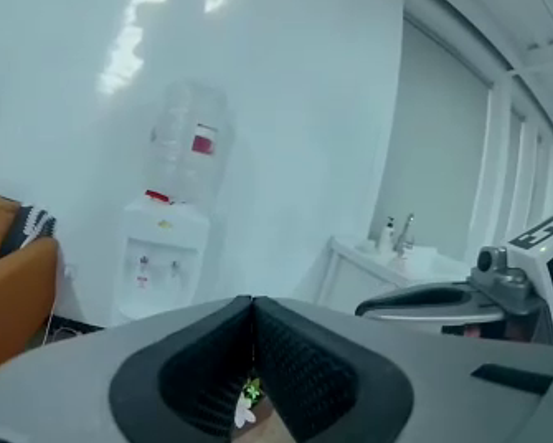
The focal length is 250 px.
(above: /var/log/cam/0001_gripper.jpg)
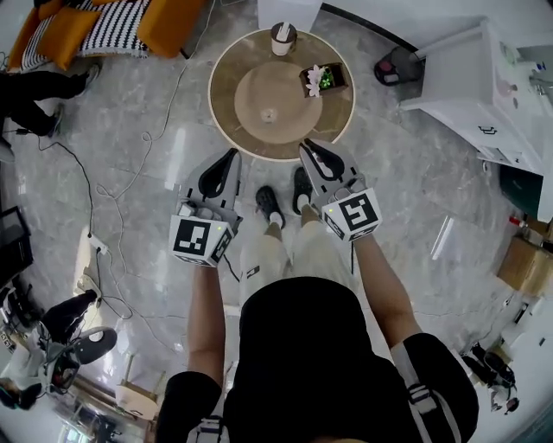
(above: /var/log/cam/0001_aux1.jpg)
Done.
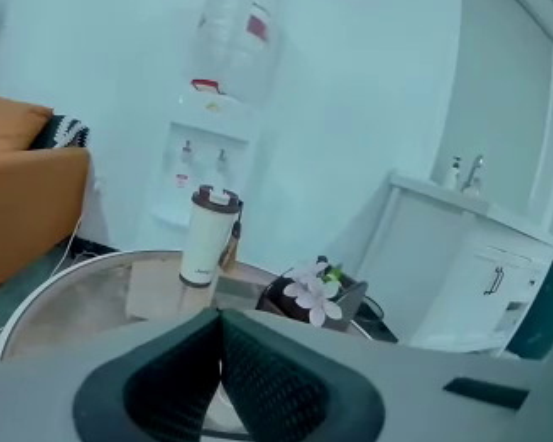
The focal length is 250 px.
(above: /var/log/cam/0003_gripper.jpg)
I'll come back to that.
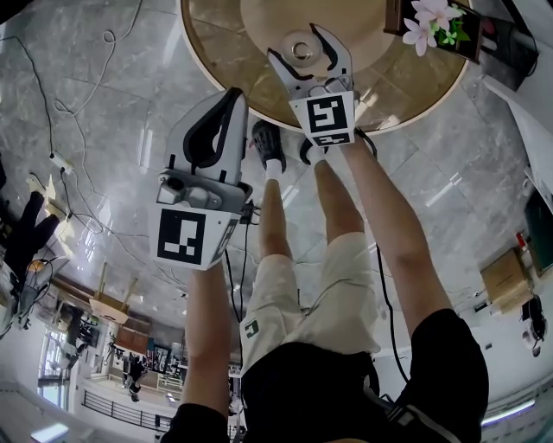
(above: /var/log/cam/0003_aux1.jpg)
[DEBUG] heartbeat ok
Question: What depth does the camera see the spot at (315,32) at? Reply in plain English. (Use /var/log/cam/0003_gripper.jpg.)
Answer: Looks like 930mm.

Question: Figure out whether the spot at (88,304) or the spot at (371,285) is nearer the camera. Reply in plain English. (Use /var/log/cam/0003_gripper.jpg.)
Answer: The spot at (88,304) sits closer.

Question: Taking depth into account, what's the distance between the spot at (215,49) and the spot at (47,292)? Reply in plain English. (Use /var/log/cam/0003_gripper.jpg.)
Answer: It comes to 768mm.

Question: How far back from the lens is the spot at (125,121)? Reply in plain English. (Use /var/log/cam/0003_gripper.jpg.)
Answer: The spot at (125,121) sits about 884mm away.

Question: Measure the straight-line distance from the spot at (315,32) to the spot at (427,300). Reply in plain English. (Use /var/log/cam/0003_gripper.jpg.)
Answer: The distance is about 1181mm.

